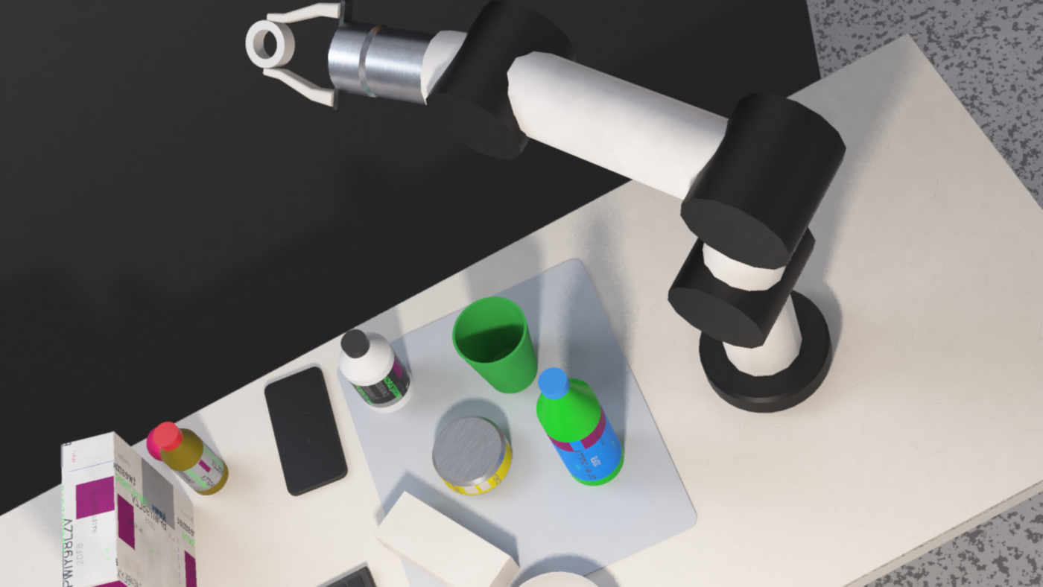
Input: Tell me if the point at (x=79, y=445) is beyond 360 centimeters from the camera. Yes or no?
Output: No.
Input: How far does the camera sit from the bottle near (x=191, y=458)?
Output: Roughly 201 centimeters.
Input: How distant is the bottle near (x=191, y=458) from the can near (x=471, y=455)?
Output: Roughly 32 centimeters.
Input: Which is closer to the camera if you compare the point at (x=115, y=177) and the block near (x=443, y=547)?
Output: The block near (x=443, y=547).
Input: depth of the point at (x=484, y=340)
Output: Roughly 204 centimeters.
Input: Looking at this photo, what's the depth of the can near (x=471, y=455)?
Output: Roughly 198 centimeters.
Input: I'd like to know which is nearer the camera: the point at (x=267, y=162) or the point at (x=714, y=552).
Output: The point at (x=714, y=552).
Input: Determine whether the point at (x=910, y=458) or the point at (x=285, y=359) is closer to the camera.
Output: The point at (x=910, y=458).
